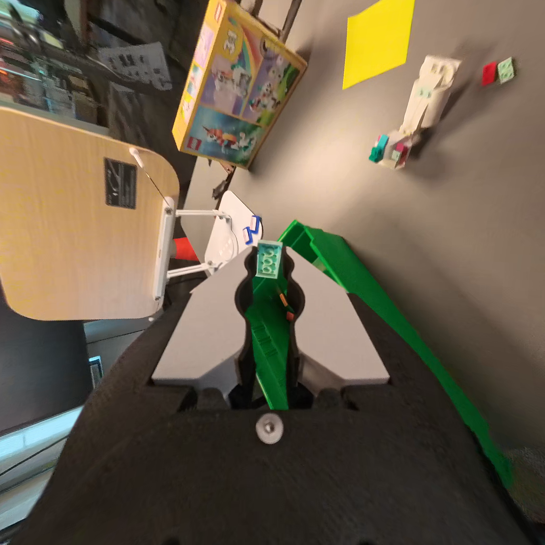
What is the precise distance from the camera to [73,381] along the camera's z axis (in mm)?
980

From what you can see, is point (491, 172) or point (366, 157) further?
point (366, 157)

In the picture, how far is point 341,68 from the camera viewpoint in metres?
0.310

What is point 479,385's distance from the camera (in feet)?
0.780

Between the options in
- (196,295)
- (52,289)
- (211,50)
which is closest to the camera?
(196,295)

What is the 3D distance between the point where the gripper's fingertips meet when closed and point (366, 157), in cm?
23.4

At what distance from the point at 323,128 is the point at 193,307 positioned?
0.355 m

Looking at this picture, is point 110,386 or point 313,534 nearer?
point 313,534

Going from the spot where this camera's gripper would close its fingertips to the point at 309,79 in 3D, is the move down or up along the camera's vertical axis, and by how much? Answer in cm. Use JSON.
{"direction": "up", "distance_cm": 27.8}

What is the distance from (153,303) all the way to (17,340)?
0.939 m

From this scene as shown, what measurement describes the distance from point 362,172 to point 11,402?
1370mm

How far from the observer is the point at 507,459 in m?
0.213

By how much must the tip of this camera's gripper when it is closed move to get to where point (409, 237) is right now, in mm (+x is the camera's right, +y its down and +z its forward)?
(162, -26, 120)

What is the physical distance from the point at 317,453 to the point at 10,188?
0.465 meters

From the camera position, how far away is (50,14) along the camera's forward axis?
11.503 ft

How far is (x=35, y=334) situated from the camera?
0.982 meters

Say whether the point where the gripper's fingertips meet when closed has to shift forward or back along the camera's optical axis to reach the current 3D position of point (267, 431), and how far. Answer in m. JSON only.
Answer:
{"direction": "back", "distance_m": 0.100}

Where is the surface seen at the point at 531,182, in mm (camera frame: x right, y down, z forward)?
(225, -78, 199)

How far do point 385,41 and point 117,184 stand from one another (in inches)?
15.74

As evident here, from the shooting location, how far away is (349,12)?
0.971 ft

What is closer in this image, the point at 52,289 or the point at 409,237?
the point at 409,237

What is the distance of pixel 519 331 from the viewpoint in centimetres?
21.3

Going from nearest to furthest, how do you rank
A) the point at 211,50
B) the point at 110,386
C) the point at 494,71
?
the point at 110,386 < the point at 494,71 < the point at 211,50

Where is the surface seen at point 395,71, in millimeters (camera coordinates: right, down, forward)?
(143, -232, 265)

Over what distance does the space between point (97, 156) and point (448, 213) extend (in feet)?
1.466

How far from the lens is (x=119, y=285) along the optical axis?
44.1 centimetres

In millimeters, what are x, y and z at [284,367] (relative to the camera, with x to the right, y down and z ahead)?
(20, 155, 374)
